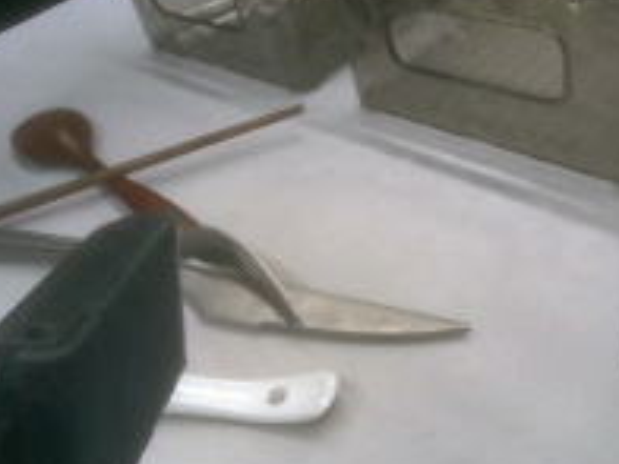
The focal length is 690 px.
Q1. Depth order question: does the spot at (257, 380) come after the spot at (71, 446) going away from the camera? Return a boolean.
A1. true

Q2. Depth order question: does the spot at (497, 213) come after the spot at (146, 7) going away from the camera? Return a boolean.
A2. false

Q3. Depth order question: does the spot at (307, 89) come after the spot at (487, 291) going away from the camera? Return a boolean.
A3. true

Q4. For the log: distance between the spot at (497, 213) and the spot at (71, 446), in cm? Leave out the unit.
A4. 21.8

